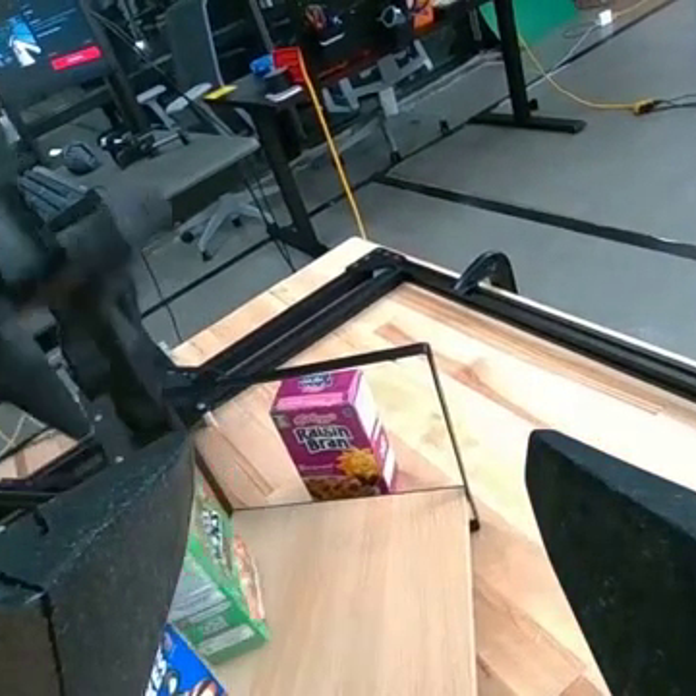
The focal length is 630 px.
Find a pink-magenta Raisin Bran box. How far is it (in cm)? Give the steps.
Location: (323, 412)
Opposite edges: (290, 453), (377, 420)
Span in pixels = √((377 - 290)² + (453 - 420)²) = 93 px
Real span ≈ 7.8 cm
Distance = focal length · real span / span in pixels = 630 · 7.8 / 93 = 52.8 cm
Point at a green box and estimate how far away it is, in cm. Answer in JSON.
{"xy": [215, 606], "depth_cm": 40.0}
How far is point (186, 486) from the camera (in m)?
0.100
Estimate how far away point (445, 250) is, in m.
2.867
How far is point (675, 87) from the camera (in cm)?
340.8
